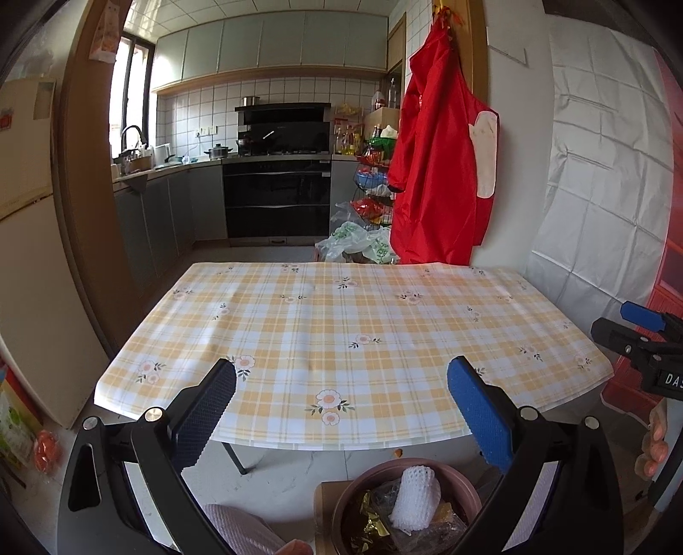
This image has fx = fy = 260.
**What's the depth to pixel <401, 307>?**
Maybe 63.2 cm.

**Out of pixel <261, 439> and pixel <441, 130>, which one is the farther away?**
Pixel <441, 130> is the more distant one.

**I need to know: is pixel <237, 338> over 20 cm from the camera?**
Yes.

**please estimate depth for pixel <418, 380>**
Roughly 43.1 cm from the viewpoint.

